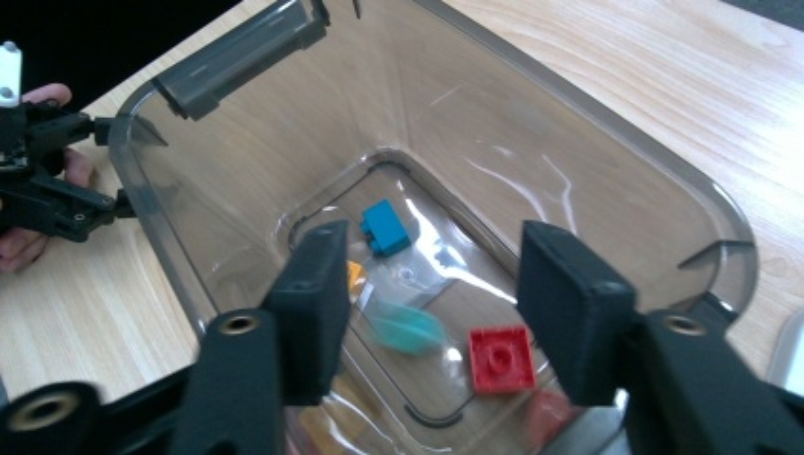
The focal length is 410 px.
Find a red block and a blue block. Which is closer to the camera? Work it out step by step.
Red block: pixel (503, 359), depth ≈ 22.4 cm
Blue block: pixel (387, 228), depth ≈ 26.9 cm
Comparison: 22.4 < 26.9
Closer to the camera: red block
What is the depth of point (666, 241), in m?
0.16
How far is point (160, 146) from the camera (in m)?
0.21
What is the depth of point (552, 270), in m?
0.08
